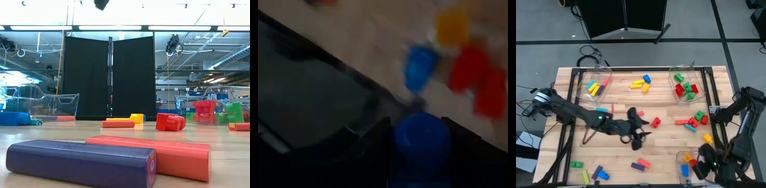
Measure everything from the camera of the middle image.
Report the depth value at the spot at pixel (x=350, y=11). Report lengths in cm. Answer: 29 centimeters
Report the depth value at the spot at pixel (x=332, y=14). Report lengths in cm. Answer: 31 centimeters
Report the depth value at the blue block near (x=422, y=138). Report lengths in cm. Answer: 7 centimeters
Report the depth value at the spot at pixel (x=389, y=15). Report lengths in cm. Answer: 26 centimeters
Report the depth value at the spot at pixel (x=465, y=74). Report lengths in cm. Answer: 19 centimeters
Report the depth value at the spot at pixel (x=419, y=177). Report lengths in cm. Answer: 7 centimeters
